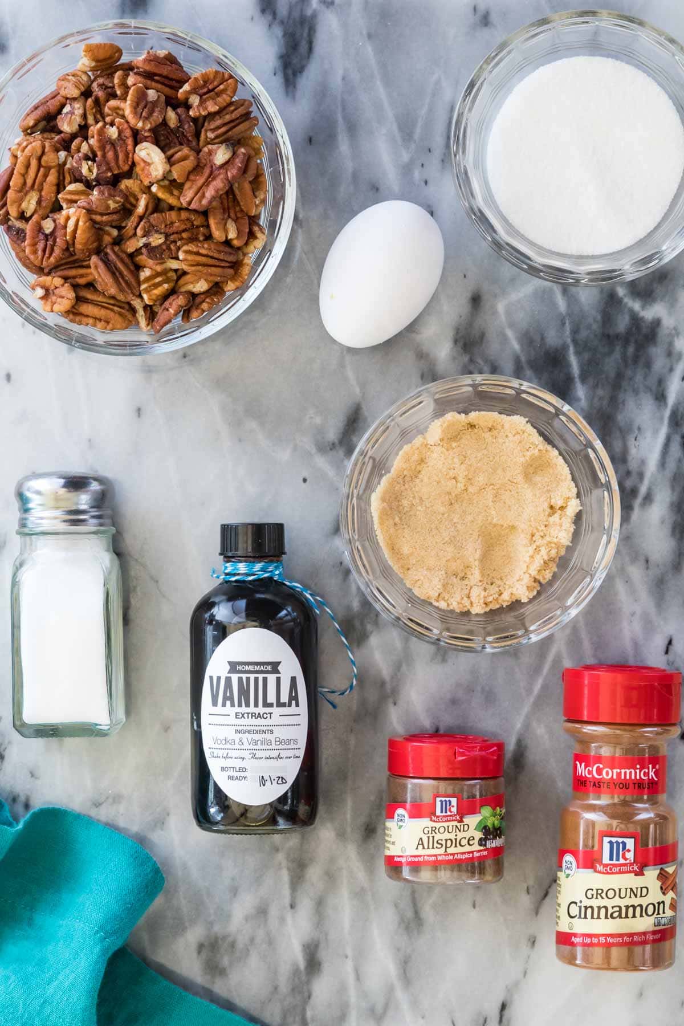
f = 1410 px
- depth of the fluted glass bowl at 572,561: 536 mm
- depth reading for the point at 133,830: 551 mm
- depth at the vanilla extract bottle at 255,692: 506 mm
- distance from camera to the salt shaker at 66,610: 525 mm
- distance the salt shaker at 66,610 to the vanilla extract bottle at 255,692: 79 mm
